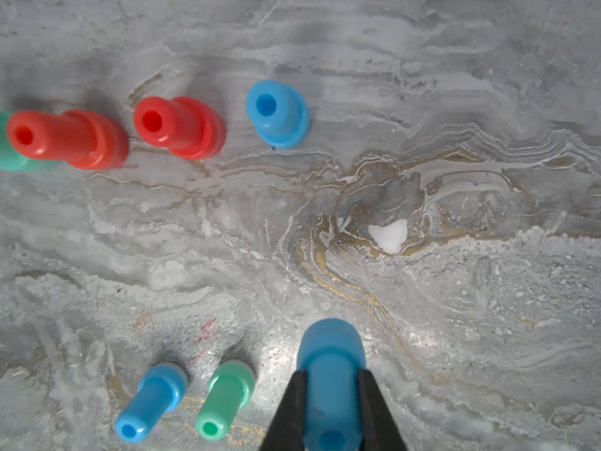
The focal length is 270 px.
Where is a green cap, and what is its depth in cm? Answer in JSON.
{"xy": [231, 383], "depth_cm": 15.4}
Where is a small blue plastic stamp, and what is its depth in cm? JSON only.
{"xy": [331, 352], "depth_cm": 9.4}
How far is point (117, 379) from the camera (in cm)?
17.4
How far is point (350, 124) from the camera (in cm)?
13.9
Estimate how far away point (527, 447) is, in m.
0.177
